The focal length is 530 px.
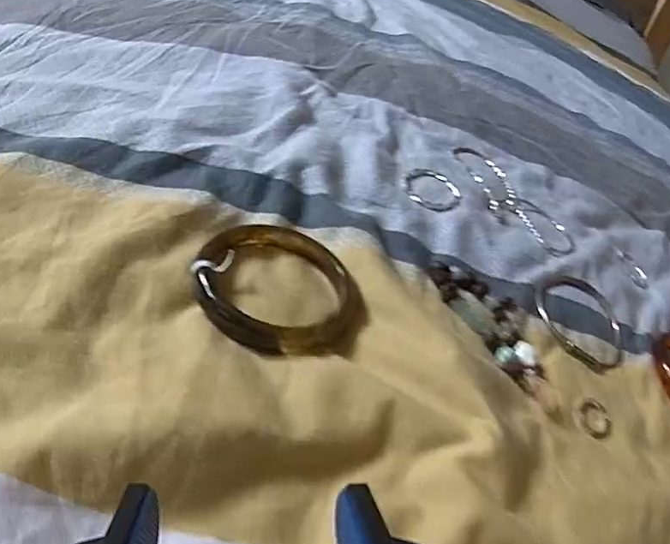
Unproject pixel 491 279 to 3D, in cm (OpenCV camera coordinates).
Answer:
(9.4, 0.2, 30.7)

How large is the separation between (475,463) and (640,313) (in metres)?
0.241

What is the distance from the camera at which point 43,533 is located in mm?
130

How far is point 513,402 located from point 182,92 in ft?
0.954

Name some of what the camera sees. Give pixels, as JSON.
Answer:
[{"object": "darker bangle", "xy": [273, 301]}]

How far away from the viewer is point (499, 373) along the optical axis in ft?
0.832

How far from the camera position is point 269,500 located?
173 mm

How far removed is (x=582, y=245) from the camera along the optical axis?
37.9cm

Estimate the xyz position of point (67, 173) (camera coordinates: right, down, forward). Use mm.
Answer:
(-141, -58, 255)

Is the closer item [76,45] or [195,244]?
[195,244]

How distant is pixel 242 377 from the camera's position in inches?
7.82

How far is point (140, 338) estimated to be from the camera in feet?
0.656

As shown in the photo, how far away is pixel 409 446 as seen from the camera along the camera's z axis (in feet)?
0.643

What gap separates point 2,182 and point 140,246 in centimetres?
9.1

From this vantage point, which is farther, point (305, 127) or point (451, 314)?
point (305, 127)

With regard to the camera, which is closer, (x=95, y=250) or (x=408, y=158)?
(x=95, y=250)

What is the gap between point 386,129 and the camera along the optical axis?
39.3 cm

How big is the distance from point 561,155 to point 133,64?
0.412 meters
